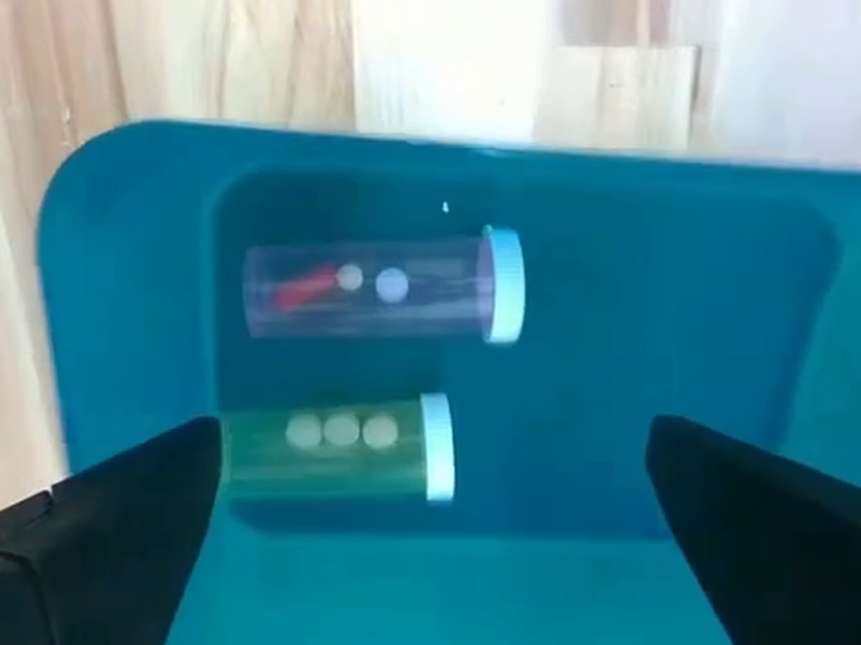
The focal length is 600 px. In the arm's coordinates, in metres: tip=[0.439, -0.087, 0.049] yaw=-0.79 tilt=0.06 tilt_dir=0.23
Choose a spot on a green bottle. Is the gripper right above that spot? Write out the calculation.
Green bottle: at (359, 450)
Spot straight below the gripper: (411, 343)
Error right in the picture ≈ -0.014 m
Error up in the picture ≈ -0.023 m
Picture right, in the arm's axes = (cos(yaw), sin(yaw)) = (cos(-0.79), sin(-0.79)) = (0.704, -0.710)
Picture up, in the arm's axes = (-sin(yaw), cos(yaw)) = (0.710, 0.704)
Move = error right × picture right + error up × picture up = -0.014 × (0.704, -0.710) + (-0.023) × (0.710, 0.704) = (-0.026, -0.006) m
Target = tip + move = (0.439, -0.087) + (-0.026, -0.006) = (0.413, -0.093) m
Length of the move = √((-0.026)² + (-0.006)²) = 0.027 m
Lined up (within 0.02 m)? 0.027 ≥ 0.02, so no
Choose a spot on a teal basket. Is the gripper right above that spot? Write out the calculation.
Teal basket: at (715, 268)
Spot straight below the gripper: (411, 343)
Error right in the picture ≈ 0.081 m
Error up in the picture ≈ 0.020 m
Picture right, in the arm's axes = (cos(yaw), sin(yaw)) = (cos(-0.79), sin(-0.79)) = (0.704, -0.710)
Picture up, in the arm's axes = (-sin(yaw), cos(yaw)) = (0.710, 0.704)
Move = error right × picture right + error up × picture up = 0.081 × (0.704, -0.710) + 0.020 × (0.710, 0.704) = (0.071, -0.043) m
Target = tip + move = (0.439, -0.087) + (0.071, -0.043) = (0.510, -0.130) m
Length of the move = √(0.071² + (-0.043)²) = 0.083 m
Lined up (within 0.02 m)? 0.083 ≥ 0.02, so no
